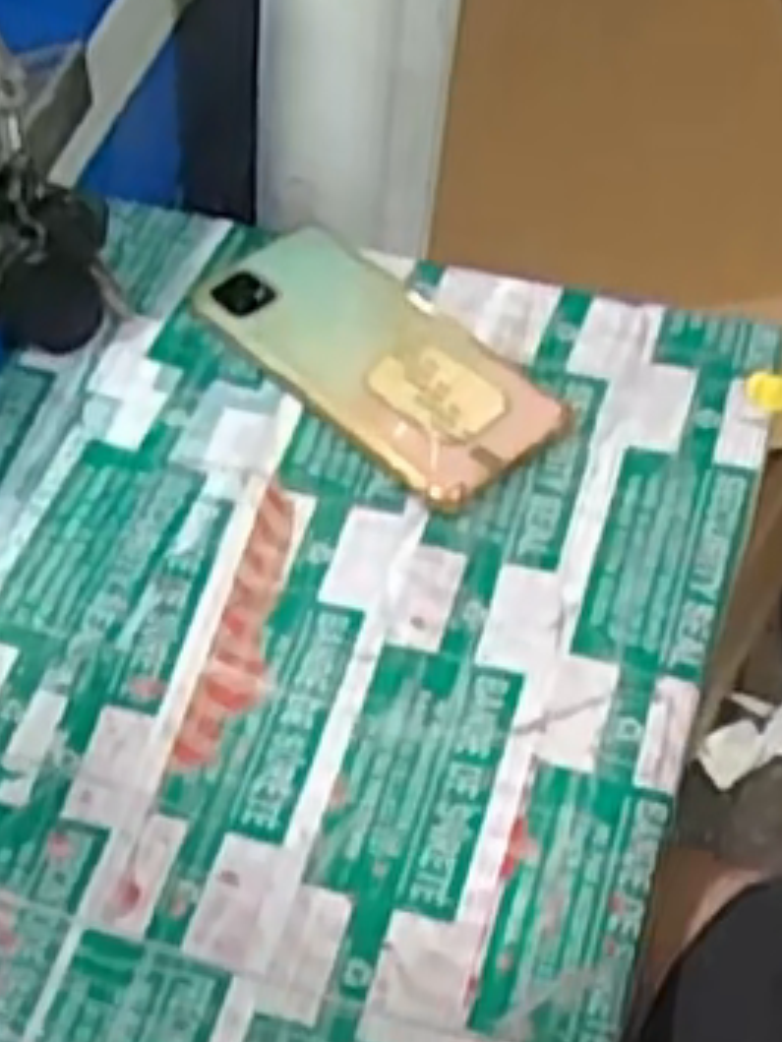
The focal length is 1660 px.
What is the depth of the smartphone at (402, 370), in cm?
70.8
